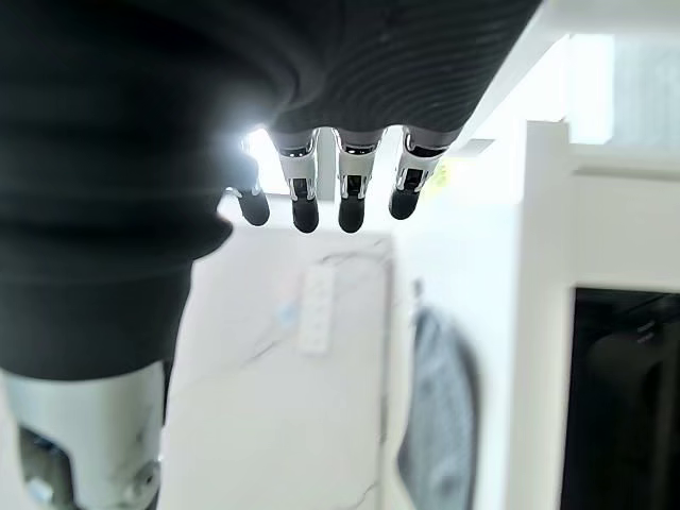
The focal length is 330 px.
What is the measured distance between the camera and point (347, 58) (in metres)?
0.060

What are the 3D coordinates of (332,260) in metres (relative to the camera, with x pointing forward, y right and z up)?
(0.770, 0.020, 0.024)

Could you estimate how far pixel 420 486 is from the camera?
0.438m

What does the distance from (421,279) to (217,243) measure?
0.512m

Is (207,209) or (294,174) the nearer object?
(207,209)

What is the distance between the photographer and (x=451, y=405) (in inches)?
13.66

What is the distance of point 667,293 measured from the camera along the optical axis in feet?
0.856

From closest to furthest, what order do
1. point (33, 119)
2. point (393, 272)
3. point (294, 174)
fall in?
point (33, 119) → point (294, 174) → point (393, 272)

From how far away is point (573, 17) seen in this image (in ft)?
1.047

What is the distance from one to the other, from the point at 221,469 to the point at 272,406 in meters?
0.194

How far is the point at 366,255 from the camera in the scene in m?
0.784

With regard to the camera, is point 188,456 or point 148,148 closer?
point 148,148

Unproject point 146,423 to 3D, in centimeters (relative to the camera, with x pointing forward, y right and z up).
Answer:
(6.8, -3.6, -3.1)

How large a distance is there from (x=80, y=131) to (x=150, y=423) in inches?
2.20

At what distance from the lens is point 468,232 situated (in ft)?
1.156

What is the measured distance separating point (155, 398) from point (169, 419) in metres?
0.872

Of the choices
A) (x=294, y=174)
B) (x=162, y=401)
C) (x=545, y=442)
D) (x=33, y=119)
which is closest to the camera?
(x=33, y=119)

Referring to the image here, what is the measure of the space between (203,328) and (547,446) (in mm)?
726

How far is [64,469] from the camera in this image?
2.40 inches

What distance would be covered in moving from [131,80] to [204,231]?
0.025 metres

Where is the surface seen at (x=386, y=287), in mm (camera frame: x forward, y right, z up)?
(781, 147, -38)

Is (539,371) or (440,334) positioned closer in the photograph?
(539,371)

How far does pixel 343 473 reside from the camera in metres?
0.789
